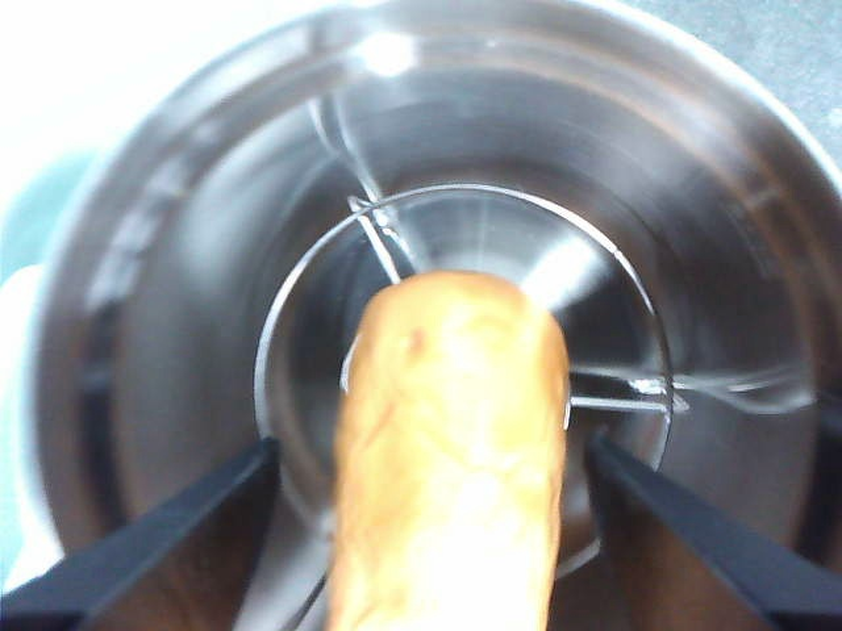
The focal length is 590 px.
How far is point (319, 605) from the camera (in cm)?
14.5
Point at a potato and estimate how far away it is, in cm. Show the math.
Pixel: (451, 434)
Edges: (335, 448), (563, 459)
Apparent size = √((563 - 335)² + (459 - 448)²) = 228 px
Real size ≈ 4.7 cm
Depth = focal length × real size / apparent size = 590 × 4.7 / 228 = 12.2 cm
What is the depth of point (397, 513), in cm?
11.0
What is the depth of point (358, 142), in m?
0.148
